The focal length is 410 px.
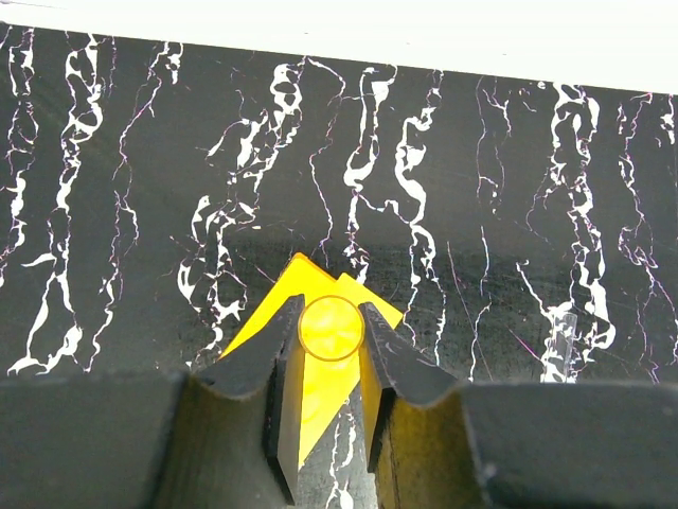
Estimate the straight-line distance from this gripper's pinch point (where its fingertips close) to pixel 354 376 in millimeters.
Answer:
68

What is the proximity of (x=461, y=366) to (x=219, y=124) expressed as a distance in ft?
0.856

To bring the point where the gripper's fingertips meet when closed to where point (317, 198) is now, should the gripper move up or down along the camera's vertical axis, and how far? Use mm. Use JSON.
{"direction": "up", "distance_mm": 65}

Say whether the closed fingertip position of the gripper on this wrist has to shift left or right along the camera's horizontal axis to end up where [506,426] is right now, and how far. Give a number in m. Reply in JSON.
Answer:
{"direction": "right", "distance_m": 0.017}

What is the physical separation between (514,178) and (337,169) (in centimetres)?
14.1

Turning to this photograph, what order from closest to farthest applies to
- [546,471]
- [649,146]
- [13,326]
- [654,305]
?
[546,471] → [13,326] → [654,305] → [649,146]

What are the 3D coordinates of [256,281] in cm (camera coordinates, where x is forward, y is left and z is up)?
(30.5, 6.2, -1.7)

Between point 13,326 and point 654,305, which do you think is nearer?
point 13,326

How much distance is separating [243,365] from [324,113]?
0.918 ft

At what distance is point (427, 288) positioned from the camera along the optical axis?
1.013 feet

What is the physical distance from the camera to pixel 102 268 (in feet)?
0.989

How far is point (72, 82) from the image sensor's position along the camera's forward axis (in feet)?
1.068

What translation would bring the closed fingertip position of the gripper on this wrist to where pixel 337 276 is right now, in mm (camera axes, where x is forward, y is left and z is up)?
(159, 0, 6)

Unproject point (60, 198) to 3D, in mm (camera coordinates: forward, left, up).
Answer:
(309, 211, 45)

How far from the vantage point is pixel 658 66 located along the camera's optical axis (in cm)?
34.6

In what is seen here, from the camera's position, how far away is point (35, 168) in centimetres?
31.2

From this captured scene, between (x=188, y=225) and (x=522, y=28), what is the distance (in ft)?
1.010

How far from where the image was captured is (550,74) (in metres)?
0.343

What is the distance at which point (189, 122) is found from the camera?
324mm

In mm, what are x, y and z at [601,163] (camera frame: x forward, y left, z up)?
(332, -212, 77)

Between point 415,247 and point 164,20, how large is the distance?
0.277 meters

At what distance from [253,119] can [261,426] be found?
0.302 metres

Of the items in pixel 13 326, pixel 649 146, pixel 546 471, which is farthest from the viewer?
pixel 649 146

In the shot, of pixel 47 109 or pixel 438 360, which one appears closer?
pixel 438 360

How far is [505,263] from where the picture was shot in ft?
1.032

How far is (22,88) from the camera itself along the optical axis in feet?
1.059
